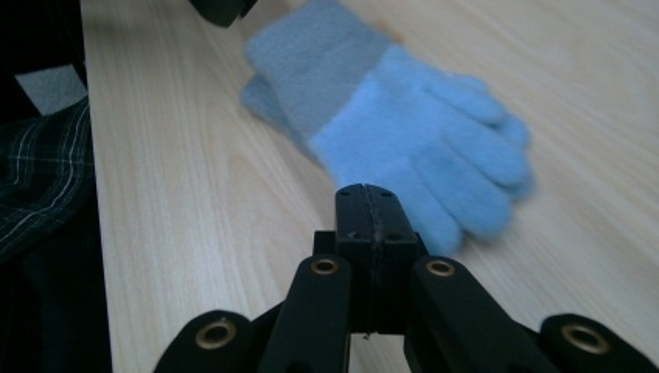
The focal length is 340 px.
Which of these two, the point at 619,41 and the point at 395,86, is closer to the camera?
the point at 395,86

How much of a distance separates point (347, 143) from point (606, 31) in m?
0.151

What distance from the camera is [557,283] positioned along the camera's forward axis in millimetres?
117

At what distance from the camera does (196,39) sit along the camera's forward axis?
224 millimetres

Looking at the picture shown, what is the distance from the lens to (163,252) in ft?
0.481

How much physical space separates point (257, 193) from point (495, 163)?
10.1 centimetres

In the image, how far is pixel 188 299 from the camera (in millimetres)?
134

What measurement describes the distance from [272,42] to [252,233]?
0.086 m

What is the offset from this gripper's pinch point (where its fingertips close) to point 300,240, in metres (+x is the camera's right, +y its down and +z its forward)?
(-0.020, 0.016, 0.027)

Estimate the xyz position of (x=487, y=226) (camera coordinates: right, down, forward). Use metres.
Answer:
(0.057, 0.015, 0.122)

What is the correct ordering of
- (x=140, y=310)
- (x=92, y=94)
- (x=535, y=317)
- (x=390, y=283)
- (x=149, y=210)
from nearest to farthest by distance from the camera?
1. (x=390, y=283)
2. (x=535, y=317)
3. (x=140, y=310)
4. (x=149, y=210)
5. (x=92, y=94)

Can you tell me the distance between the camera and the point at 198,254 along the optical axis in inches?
5.65

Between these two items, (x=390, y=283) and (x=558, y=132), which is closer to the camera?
(x=390, y=283)

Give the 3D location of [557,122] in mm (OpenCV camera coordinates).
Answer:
(101, -29, 149)

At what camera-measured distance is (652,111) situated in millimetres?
145

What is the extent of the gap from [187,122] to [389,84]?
11.2 centimetres

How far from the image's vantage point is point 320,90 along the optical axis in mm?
145

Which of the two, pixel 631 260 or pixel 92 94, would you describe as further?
pixel 92 94

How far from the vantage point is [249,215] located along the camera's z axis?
0.149 meters

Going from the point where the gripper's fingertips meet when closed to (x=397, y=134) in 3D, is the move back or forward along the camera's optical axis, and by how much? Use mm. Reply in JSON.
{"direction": "forward", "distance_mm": 27}

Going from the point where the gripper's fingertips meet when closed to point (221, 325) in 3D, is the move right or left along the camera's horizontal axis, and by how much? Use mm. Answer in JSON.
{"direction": "left", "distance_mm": 27}

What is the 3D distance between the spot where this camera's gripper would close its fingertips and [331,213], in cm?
3.2

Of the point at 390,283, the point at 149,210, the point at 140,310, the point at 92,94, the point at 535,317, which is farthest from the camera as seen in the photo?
the point at 92,94

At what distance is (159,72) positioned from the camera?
0.697ft

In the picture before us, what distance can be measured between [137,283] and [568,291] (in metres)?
0.165

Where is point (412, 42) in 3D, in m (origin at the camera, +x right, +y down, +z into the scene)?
(0.047, -0.080, 0.187)

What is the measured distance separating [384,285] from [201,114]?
153mm
